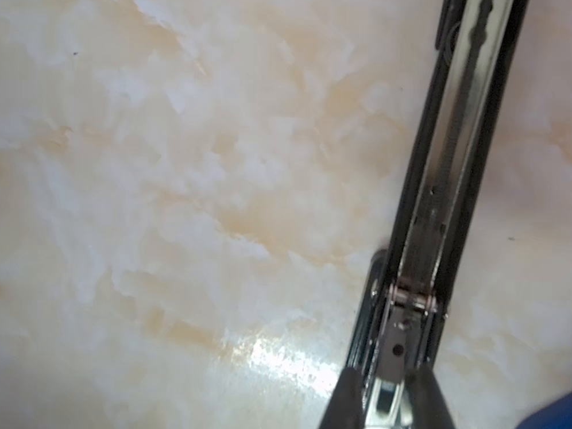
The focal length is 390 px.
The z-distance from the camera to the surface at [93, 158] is one hundred eighty-five millimetres.
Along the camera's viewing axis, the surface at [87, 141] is one hundred eighty-five millimetres out.
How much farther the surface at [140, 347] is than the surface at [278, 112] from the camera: forty-two millimetres.
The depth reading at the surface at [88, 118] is one hundred eighty-three millimetres.
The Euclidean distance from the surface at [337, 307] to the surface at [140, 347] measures ninety millimetres.
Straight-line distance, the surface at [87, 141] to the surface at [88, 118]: nine millimetres.
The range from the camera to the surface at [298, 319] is one hundred sixty-eight millimetres.
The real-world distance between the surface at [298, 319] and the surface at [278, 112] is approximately seventy-nine millimetres.
